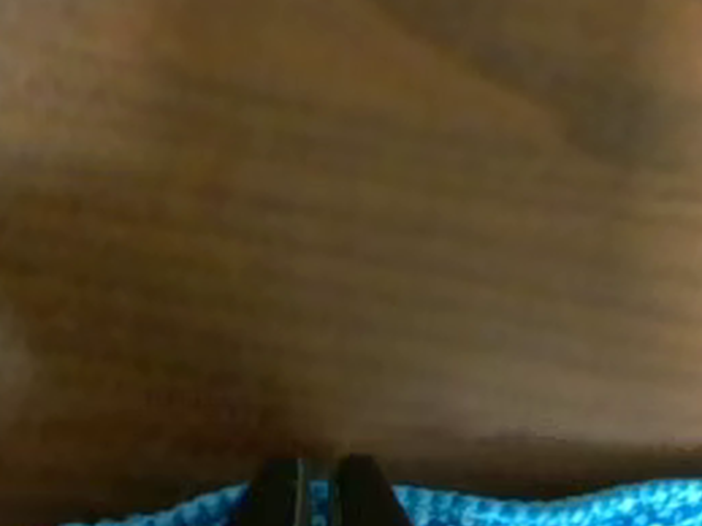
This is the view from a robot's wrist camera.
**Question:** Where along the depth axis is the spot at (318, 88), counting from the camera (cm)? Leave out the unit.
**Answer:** 9.5

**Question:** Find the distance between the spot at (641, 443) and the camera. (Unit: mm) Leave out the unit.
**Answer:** 117

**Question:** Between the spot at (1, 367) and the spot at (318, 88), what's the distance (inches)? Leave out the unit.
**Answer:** 1.7

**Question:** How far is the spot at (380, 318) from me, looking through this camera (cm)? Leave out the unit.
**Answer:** 10.2

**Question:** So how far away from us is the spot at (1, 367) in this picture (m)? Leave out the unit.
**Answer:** 0.090

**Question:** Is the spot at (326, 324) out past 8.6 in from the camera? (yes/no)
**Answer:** no

